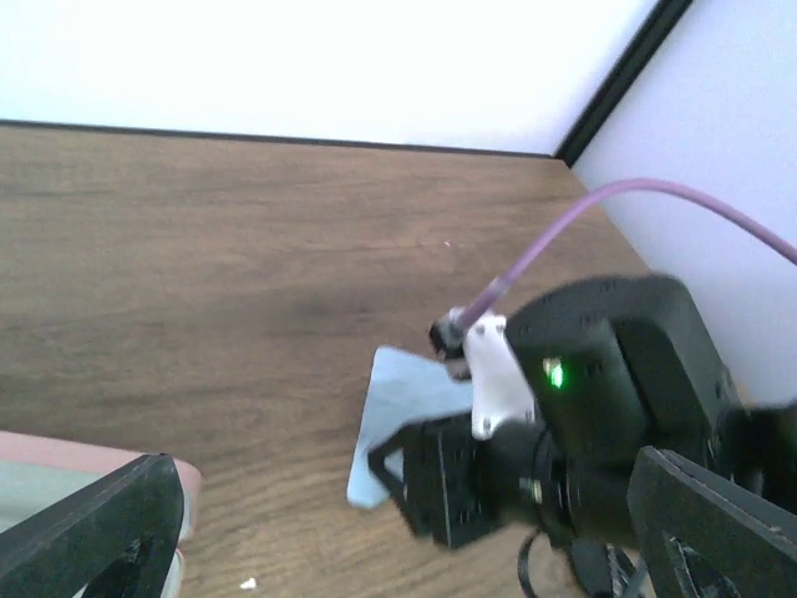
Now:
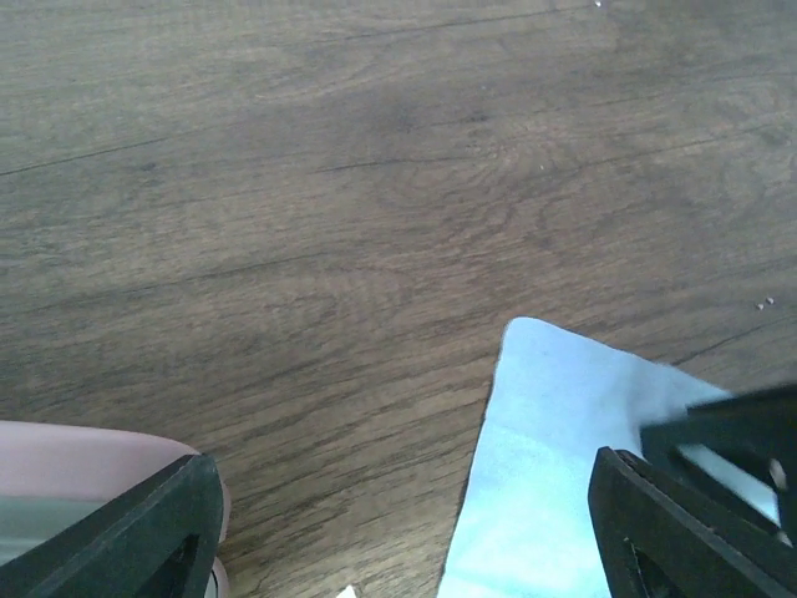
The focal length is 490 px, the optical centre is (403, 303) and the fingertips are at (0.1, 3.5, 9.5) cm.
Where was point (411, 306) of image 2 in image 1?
[308, 421]
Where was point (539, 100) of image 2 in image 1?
[401, 302]
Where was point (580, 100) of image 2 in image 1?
[426, 303]
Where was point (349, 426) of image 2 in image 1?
[262, 487]
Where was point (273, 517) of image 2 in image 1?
[212, 537]
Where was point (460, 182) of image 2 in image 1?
[346, 349]
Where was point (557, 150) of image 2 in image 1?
[407, 333]
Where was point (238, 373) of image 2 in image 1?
[201, 452]
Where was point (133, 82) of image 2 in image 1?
[155, 271]
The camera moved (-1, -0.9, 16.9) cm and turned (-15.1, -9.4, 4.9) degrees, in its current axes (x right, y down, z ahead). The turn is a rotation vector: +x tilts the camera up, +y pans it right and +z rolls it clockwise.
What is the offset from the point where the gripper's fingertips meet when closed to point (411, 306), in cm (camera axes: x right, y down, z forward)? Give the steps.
Match in image 1: (308, 421)
Lens distortion: small, but there's too little parallax to triangulate reliably
Estimated depth ≈ 21.3 cm
Right of the camera = (x − centre x) × depth ÷ focal length = (411 − 403) × 21.3 ÷ 490 = 0.3 cm
Down from the camera = (y − centre y) × depth ÷ focal length = (306 − 303) × 21.3 ÷ 490 = 0.1 cm
Offset = (right, down, depth) − fingertips = (0.3, 0.1, 21.3) − (0.1, 3.5, 9.5) = (0.2, -3.4, 11.8) cm
Would closing now pinch that exact spot? no
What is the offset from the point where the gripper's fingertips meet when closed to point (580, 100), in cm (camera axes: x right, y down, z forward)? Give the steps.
Match in image 1: (426, 303)
Lens distortion: small
With the camera's turn undone = (426, 303) rotated by (15.1, 9.4, -4.9) degrees = (505, 163)
Disparity in x = 505 − 580 = -75 px
Pixels from centre = 505 − 403 = 102 px
Depth = (focal length × move right − pixels from centre × move ahead) ÷ disparity = (490 × (-1) − 102 × 16.9) ÷ (-75) = (-490 − 1723.8) ÷ (-75) = -2213.8 ÷ (-75) = 29.5 cm
Right of the camera ≈ 10.8 cm
Down from the camera ≈ -12.3 cm
Offset = (right, down, depth) − fingertips = (10.8, -12.3, 29.5) − (0.1, 3.5, 9.5) = (10.7, -15.8, 20.0) cm
Would closing now pinch that exact spot? no
